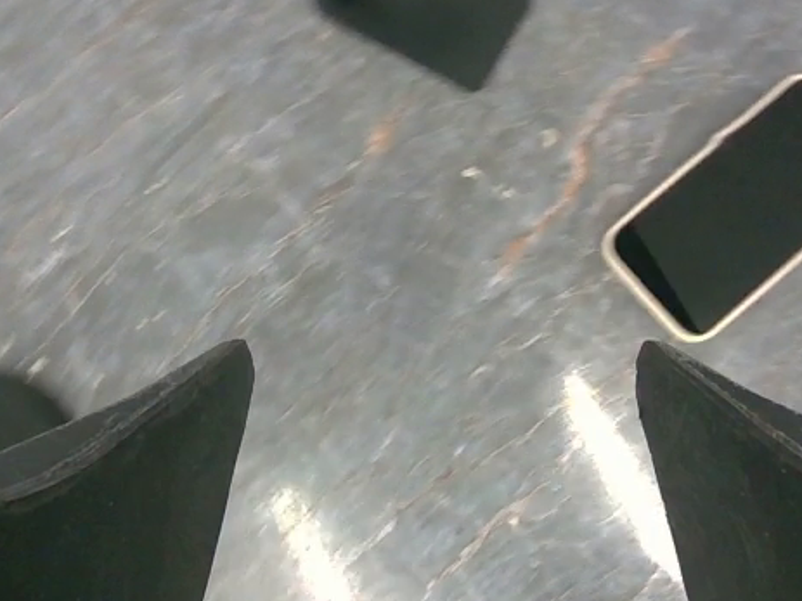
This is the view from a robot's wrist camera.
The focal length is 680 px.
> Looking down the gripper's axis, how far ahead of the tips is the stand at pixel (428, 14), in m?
0.275 m
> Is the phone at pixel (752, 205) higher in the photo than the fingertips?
yes
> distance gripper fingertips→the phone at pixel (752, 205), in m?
0.265 m
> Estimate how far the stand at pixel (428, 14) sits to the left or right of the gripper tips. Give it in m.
left by 0.009 m
